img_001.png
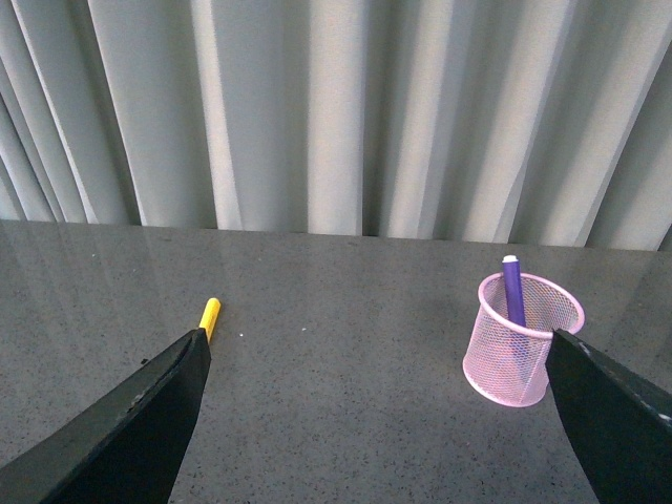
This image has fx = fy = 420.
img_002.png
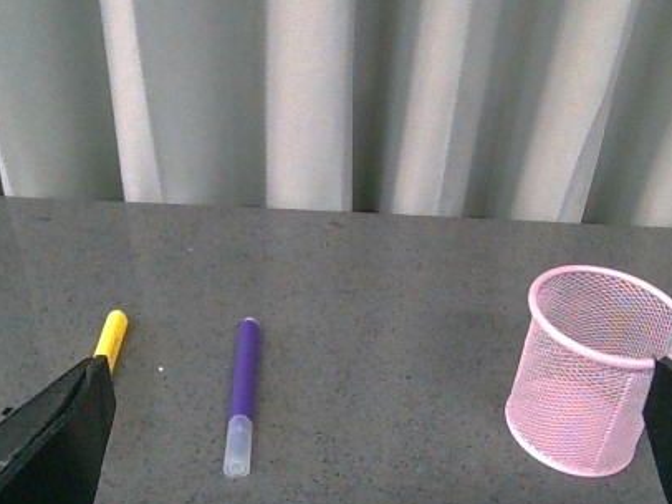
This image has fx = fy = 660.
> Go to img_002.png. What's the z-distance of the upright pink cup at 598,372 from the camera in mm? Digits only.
353
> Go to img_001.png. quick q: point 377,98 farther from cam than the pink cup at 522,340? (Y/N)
Y.
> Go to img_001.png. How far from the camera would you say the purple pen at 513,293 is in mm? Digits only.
397
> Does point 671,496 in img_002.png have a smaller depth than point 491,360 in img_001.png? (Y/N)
Y.
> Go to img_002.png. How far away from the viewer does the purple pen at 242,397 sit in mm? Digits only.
428
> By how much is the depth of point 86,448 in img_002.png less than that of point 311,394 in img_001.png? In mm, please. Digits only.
307
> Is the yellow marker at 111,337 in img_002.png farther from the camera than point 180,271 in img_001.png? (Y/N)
N.
